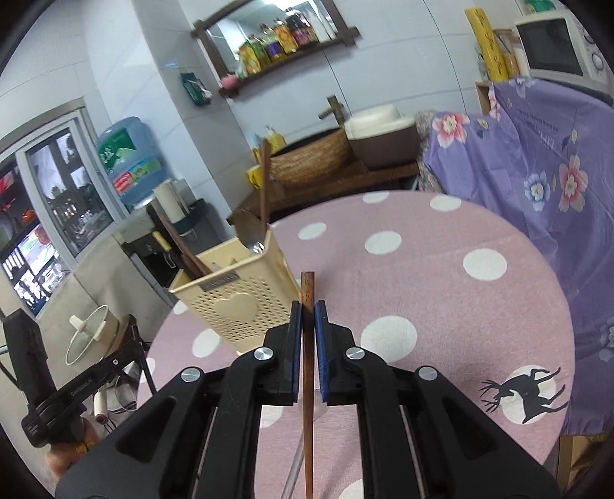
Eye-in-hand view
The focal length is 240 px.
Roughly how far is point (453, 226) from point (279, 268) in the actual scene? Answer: 32.0 centimeters
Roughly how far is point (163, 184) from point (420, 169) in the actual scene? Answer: 92.8 centimeters
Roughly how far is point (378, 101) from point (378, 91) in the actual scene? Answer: 5.0 centimeters
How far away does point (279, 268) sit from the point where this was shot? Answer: 26.4 centimeters
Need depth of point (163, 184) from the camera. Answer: 77.0 centimeters
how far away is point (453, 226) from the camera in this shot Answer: 36.8 centimeters
